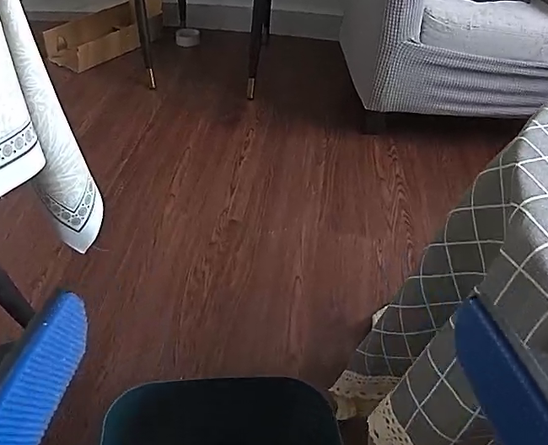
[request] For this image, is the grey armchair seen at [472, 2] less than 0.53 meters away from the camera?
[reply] No.
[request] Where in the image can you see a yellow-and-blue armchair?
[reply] I can't spot any yellow-and-blue armchair.
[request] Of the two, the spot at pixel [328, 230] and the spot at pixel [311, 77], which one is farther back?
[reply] I think the spot at pixel [311, 77].
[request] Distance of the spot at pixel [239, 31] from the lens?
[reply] Maybe 1.78 meters.
